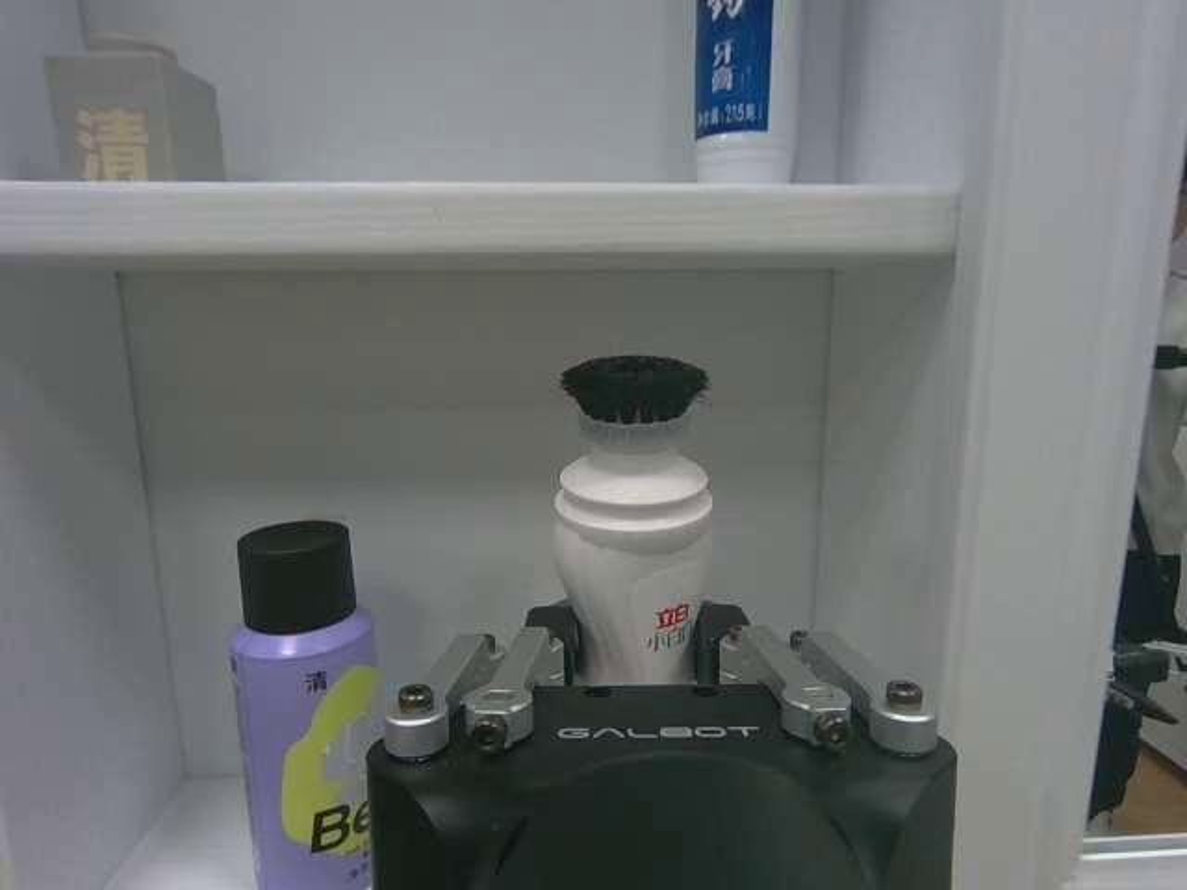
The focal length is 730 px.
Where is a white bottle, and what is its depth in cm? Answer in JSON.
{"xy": [748, 38], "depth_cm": 21.5}
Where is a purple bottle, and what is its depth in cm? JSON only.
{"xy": [303, 657], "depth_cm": 20.6}
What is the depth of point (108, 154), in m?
0.19
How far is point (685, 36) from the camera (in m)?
0.25
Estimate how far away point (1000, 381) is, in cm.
17.4
